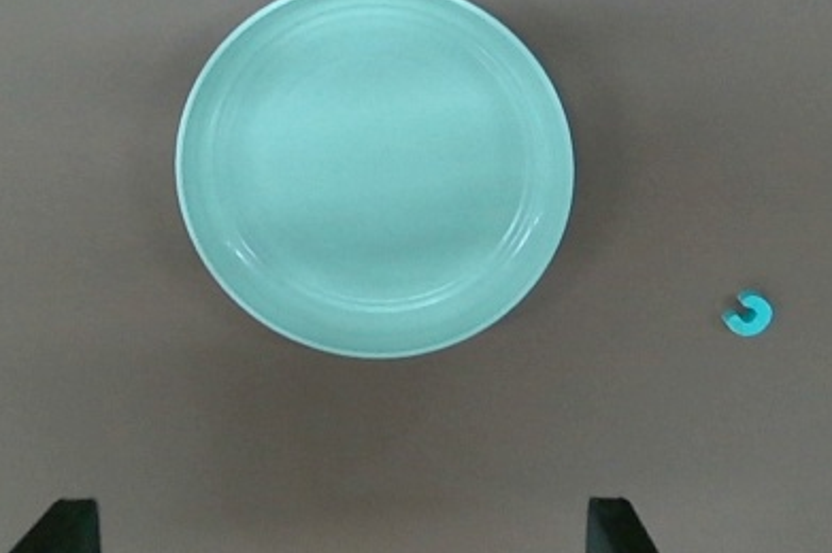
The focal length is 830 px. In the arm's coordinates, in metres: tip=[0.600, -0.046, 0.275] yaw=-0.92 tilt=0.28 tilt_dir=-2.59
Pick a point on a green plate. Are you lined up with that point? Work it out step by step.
Green plate: at (375, 152)
Going straight down, the gripper lands at: (390, 132)
Error right in the image ≈ -0.008 m
Error up in the image ≈ -0.010 m
Image right, in the arm's axes = (cos(yaw), sin(yaw)) = (cos(-0.92), sin(-0.92)) = (0.606, -0.796)
Image up, in the arm's axes = (-sin(yaw), cos(yaw)) = (0.796, 0.606)
Move = error right × image right + error up × image up = -0.008 × (0.606, -0.796) + (-0.010) × (0.796, 0.606) = (-0.013, 0.000) m
Target = tip + move = (0.600, -0.046) + (-0.013, 0.000) = (0.587, -0.046) m
Length of the move = √((-0.013)² + 0.000²) = 0.013 m
Lined up (within 0.02 m)? 0.013 < 0.02, so yes
